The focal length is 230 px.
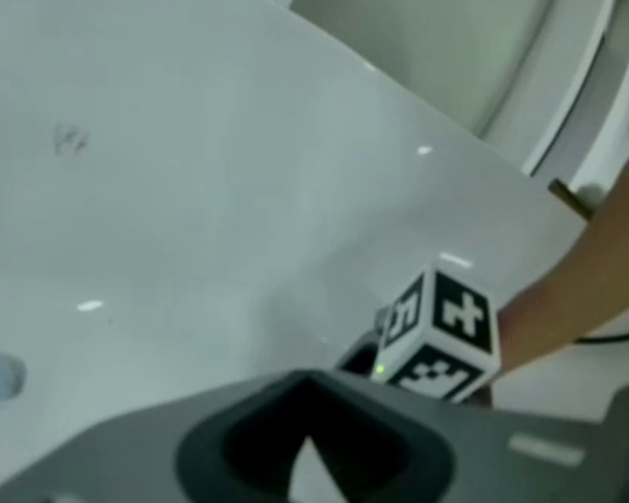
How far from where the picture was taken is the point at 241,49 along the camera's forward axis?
0.623 ft

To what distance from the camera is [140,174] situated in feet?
0.69

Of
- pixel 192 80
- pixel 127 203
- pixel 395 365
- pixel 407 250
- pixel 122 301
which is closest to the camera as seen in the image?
pixel 395 365

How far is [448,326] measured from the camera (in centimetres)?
12.2

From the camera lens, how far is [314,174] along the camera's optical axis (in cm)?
30.5

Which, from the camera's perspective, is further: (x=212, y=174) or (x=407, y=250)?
(x=407, y=250)

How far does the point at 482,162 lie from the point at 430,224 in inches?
4.93

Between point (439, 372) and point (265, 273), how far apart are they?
280mm

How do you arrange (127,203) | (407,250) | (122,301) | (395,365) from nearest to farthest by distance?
1. (395,365)
2. (127,203)
3. (122,301)
4. (407,250)

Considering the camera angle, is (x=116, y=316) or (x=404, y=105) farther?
(x=404, y=105)

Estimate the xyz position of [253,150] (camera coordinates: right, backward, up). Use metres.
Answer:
(-0.073, -0.259, 0.123)

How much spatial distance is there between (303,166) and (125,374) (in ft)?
1.13

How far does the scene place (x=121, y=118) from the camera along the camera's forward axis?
17.2cm

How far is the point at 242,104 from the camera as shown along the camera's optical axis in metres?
0.23

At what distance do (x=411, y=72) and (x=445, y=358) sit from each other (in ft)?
2.15

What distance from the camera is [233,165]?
25.8cm

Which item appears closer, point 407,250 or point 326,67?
point 326,67

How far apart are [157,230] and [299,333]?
0.27m

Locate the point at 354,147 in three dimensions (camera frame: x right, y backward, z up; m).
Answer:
(0.054, -0.297, 0.143)

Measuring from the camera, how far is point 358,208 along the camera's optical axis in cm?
33.9

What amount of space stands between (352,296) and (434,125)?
29.9 centimetres

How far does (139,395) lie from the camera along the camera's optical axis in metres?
0.20

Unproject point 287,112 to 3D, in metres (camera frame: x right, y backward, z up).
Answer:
(-0.032, -0.250, 0.167)
